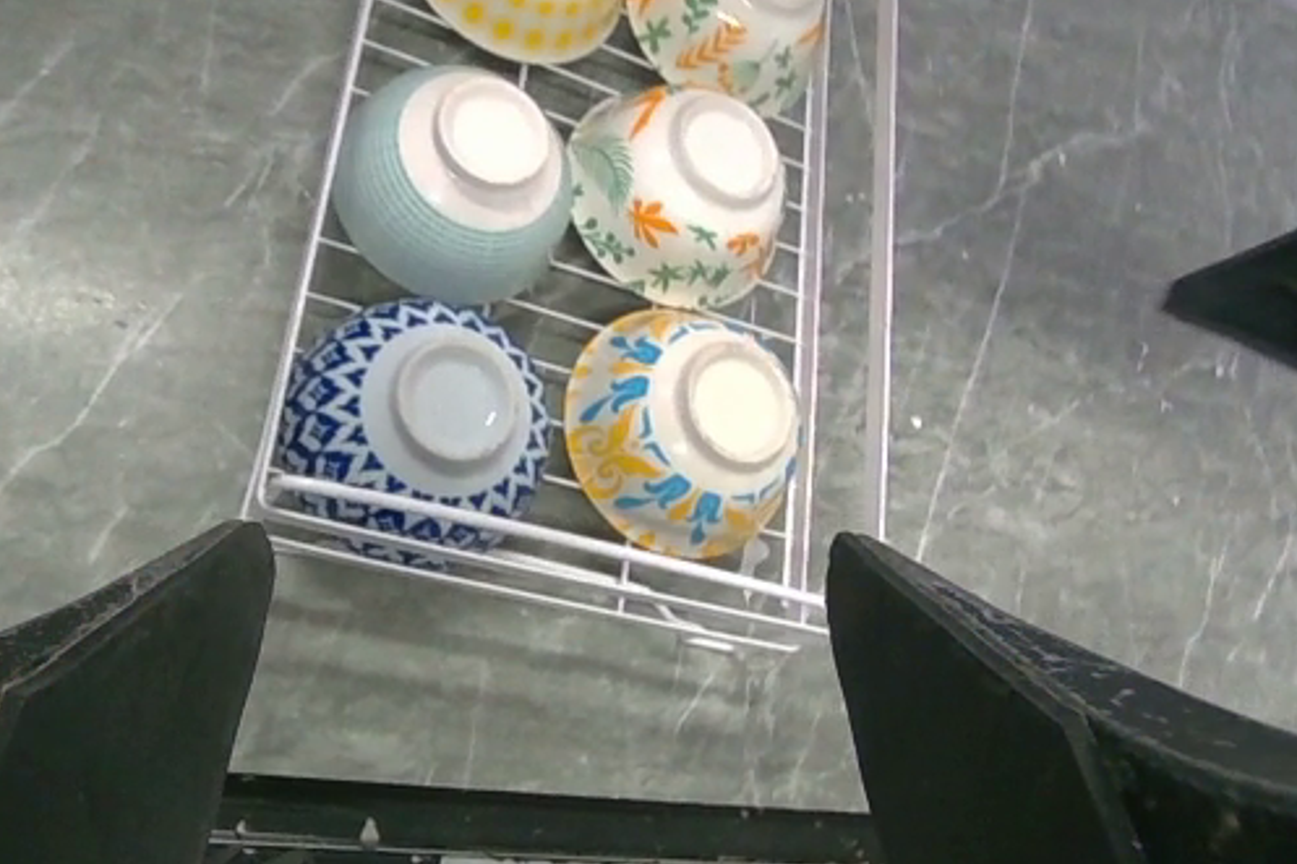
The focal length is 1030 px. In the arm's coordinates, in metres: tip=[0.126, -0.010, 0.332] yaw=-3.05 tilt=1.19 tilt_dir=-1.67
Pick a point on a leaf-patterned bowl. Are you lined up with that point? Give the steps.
Leaf-patterned bowl: at (674, 168)
Where the gripper would land, going straight down: (243, 658)
Error right in the picture ≈ 0.159 m
Error up in the picture ≈ 0.217 m
Picture right, in the arm's axes = (cos(yaw), sin(yaw)) = (cos(-3.05), sin(-3.05)) = (-0.996, -0.091)
Picture up, in the arm's axes = (-sin(yaw), cos(yaw)) = (0.091, -0.996)
Move = error right · picture right + error up · picture up = 0.159 · (-0.996, -0.091) + 0.217 · (0.091, -0.996) = (-0.139, -0.231) m
Target = tip + move = (0.126, -0.010) + (-0.139, -0.231) = (-0.013, -0.241) m
Length of the move = √((-0.139)² + (-0.231)²) = 0.270 m
Lined up (within 0.02 m)? 0.270 ≥ 0.02, so no
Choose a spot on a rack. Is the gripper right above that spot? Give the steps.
Rack: at (745, 583)
Where the gripper would land, going straight down: (243, 658)
Error right in the picture ≈ 0.217 m
Error up in the picture ≈ 0.036 m
Picture right, in the arm's axes = (cos(yaw), sin(yaw)) = (cos(-3.05), sin(-3.05)) = (-0.996, -0.091)
Picture up, in the arm's axes = (-sin(yaw), cos(yaw)) = (0.091, -0.996)
Move = error right · picture right + error up · picture up = 0.217 · (-0.996, -0.091) + 0.036 · (0.091, -0.996) = (-0.213, -0.056) m
Target = tip + move = (0.126, -0.010) + (-0.213, -0.056) = (-0.087, -0.066) m
Length of the move = √((-0.213)² + (-0.056)²) = 0.220 m
Lined up (within 0.02 m)? 0.220 ≥ 0.02, so no
